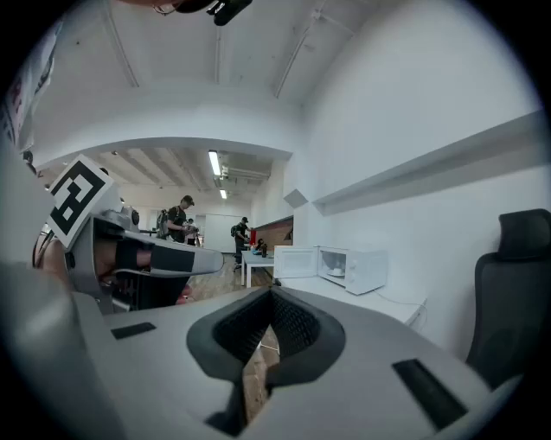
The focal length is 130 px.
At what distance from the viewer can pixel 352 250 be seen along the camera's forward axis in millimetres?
678

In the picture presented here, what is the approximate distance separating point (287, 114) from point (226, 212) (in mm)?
4990

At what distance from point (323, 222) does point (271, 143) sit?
45.83 inches

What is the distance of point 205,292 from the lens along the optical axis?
205.2cm

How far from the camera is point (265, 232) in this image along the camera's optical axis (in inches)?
159.50

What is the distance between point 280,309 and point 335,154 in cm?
131.6

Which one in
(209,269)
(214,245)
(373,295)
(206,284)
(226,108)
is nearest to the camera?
(209,269)

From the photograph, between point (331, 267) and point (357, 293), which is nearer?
point (357, 293)

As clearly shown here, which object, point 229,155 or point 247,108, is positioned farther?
point 229,155

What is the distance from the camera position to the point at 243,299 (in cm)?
8.6

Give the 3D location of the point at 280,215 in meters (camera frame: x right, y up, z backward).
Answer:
(0.102, 0.085, -2.559)

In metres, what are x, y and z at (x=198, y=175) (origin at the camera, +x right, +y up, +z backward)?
(-3.024, 1.772, -4.558)

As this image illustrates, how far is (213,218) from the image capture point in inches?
221.95

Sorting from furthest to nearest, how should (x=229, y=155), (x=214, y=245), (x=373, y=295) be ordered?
(x=214, y=245) → (x=229, y=155) → (x=373, y=295)

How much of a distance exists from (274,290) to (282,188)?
2.553 m

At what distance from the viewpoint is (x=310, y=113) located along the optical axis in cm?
148.9

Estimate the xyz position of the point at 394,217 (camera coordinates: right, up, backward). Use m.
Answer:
(0.793, 0.017, -0.700)

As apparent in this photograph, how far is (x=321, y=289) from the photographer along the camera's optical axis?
73.6cm

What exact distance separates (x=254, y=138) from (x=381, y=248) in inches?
67.37

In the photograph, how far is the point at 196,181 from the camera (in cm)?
493.9

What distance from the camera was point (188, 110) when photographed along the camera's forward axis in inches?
48.68

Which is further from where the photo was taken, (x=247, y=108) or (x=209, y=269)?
(x=247, y=108)

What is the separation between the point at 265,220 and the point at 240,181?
1959 mm
